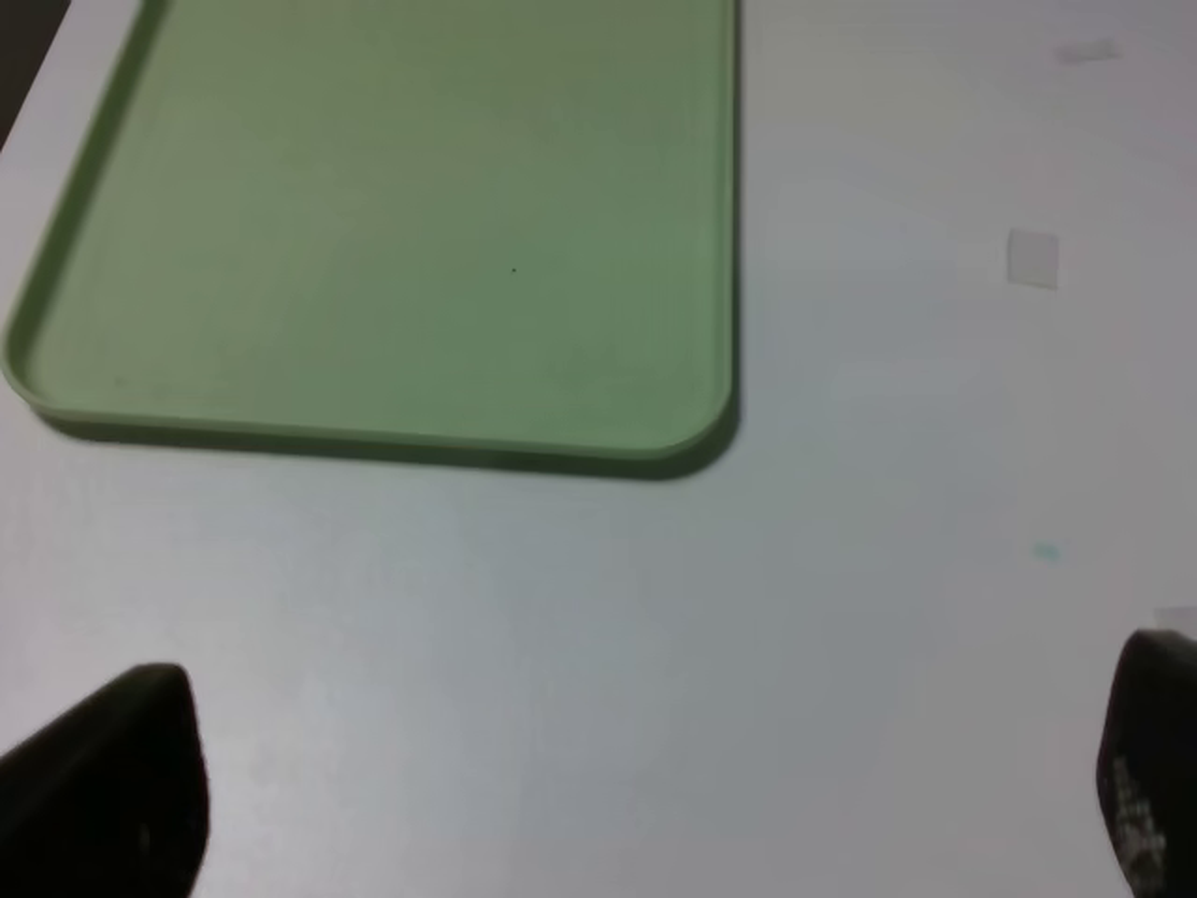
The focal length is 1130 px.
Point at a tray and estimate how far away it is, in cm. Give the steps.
Position in the image: (360, 225)
Endpoints: (49, 232), (732, 232)
Size in pixels = 732 - 49 = 683 px
Actual size ≈ 26.3 cm
Depth = focal length · actual size / size in pixels = 1130 · 26.3 / 683 = 43.5 cm
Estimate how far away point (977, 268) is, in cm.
45.5
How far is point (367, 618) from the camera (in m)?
0.371
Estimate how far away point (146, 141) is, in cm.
46.9
